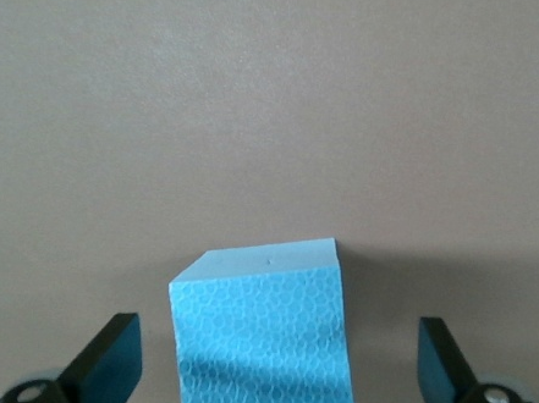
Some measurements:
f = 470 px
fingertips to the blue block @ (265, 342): 14 millimeters
